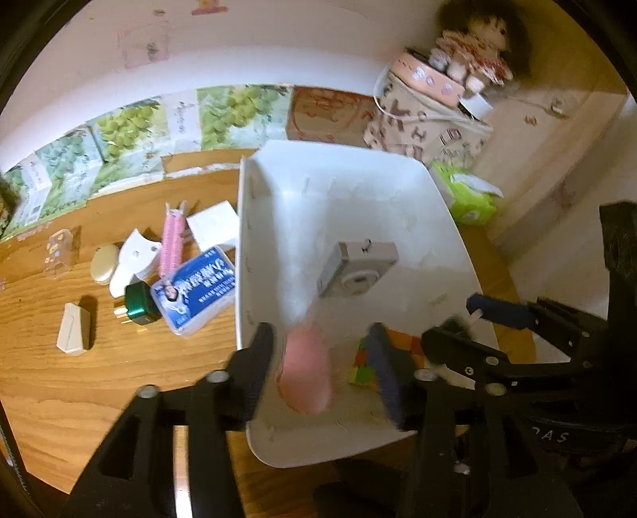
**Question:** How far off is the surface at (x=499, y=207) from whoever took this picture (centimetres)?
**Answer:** 36.7 centimetres

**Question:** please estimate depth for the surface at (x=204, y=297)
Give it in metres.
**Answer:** 0.211 metres

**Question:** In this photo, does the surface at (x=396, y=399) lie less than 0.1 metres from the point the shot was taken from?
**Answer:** yes

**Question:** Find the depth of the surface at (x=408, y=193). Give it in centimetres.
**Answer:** 34.0 centimetres

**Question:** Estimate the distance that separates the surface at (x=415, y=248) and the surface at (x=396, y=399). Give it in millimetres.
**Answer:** 293 millimetres

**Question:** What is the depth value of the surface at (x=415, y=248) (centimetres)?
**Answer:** 33.2 centimetres

